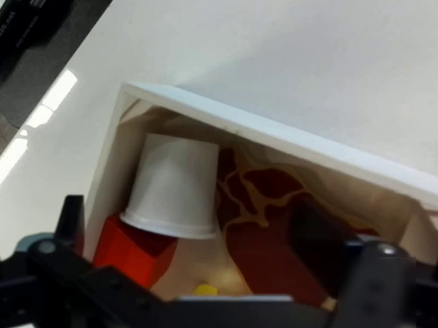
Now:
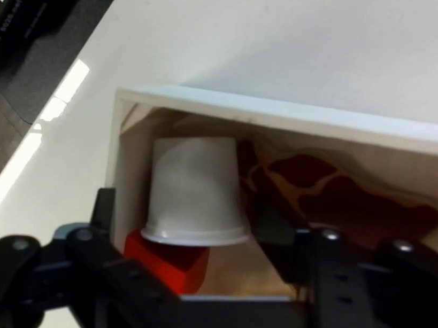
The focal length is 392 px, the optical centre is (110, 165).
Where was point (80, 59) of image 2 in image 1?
[68, 69]
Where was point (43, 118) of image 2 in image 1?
[29, 124]
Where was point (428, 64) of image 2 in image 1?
[367, 89]
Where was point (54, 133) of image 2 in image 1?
[39, 140]
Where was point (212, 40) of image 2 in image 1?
[186, 59]
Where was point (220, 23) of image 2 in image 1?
[193, 44]
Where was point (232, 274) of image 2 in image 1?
[199, 271]
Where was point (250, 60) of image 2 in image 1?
[219, 77]
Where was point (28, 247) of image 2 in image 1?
on the gripper
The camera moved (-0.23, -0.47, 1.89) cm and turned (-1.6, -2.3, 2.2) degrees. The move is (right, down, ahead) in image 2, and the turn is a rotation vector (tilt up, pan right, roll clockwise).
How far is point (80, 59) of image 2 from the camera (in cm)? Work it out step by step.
Match in image 1: (68, 69)
Lens distortion: small
With the camera's turn undone = (68, 69) rotated by (1.6, 2.3, -2.2) degrees = (80, 59)
Shift in x = 80 - 80 = 0 px, too small to triangulate
Depth by eye ≈ 23.1 cm
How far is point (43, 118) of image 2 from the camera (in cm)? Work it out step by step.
Match in image 1: (29, 124)
Lens distortion: small
With the camera's turn undone = (29, 124) rotated by (1.6, 2.3, -2.2) degrees = (43, 116)
Shift in y = 116 - 118 = -2 px, too small to triangulate
Depth by eye ≈ 25.4 cm
